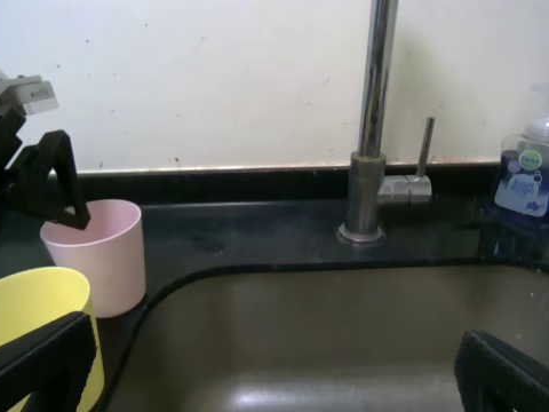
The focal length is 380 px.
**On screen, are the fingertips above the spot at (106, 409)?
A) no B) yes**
B

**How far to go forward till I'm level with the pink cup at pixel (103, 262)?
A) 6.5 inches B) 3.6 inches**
A

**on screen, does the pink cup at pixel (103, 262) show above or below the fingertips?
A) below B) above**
B

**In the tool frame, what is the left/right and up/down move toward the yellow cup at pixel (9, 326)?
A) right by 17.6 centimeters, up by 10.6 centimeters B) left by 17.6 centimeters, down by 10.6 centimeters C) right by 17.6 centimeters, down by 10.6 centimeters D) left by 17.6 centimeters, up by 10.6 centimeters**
B

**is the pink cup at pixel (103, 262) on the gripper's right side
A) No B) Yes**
A

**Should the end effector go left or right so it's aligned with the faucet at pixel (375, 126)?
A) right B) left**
A

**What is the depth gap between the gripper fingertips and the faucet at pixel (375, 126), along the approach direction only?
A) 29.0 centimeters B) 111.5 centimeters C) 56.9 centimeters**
A

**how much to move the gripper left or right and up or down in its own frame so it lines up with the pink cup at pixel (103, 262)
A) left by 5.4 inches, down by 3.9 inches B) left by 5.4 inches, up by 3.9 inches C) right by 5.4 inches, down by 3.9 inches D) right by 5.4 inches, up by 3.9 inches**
A

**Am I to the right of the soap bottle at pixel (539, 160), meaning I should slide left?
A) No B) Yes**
A

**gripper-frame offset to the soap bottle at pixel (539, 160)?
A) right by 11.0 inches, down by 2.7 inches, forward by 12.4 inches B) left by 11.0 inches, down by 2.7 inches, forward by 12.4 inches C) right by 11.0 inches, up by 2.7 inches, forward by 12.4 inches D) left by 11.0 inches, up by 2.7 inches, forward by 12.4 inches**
A

